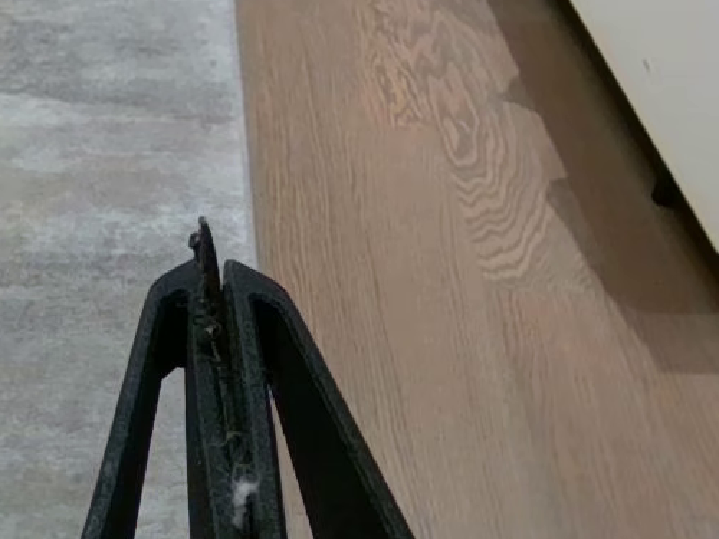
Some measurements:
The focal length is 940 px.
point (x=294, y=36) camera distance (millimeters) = 1495
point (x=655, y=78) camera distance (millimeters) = 1218
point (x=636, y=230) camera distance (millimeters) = 1270
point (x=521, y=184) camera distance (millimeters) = 1305
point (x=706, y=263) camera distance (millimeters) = 1244
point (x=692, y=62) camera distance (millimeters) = 1145
